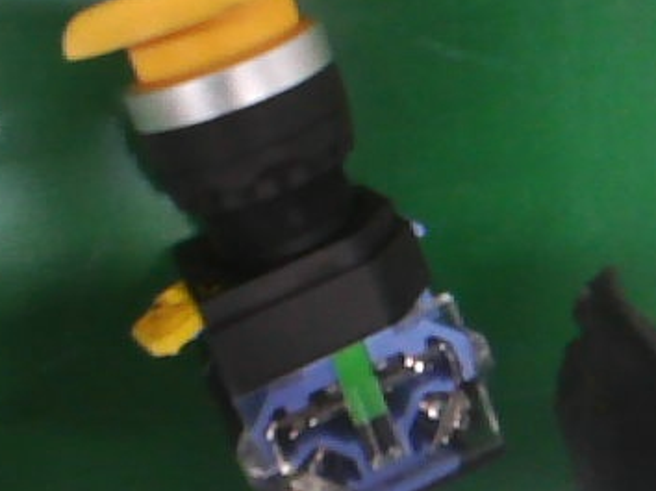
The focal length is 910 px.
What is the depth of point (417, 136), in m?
0.151
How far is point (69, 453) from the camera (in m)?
0.145
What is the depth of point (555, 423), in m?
0.161
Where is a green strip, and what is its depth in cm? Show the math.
Pixel: (353, 364)
Edges: (347, 346), (371, 418)
Span in pixels = √((371 − 347)² + (418 − 346)²) = 76 px
True span ≈ 1.1 cm
Depth = focal length × true span ÷ span in pixels = 910 × 1.1 ÷ 76 = 13.2 cm
